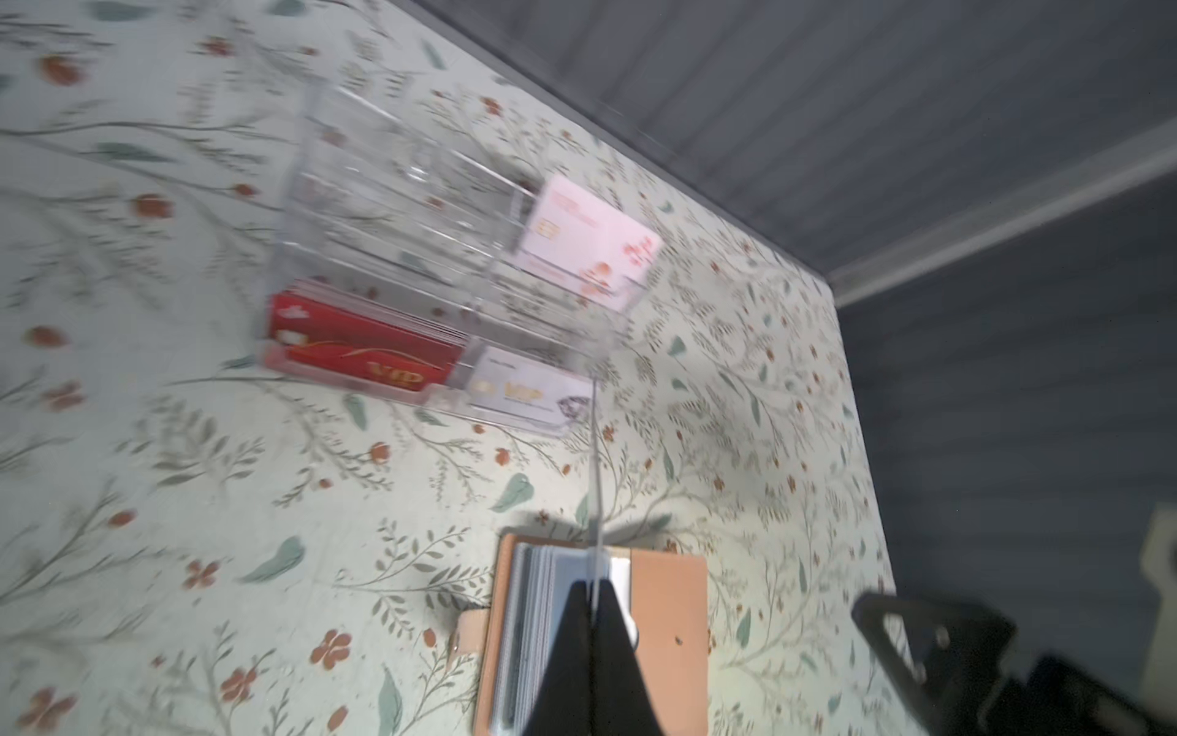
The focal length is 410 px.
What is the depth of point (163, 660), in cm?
17.7
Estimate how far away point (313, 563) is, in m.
0.214
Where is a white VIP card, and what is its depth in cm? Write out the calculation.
Pixel: (521, 387)
Edge pixels: (473, 372), (585, 409)
Size in pixels = √((585 - 473)² + (409 - 372)²) = 118 px
Real size ≈ 8.4 cm
Distance = focal length × real size / size in pixels = 410 × 8.4 / 118 = 29.2 cm
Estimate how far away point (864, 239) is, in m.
0.657
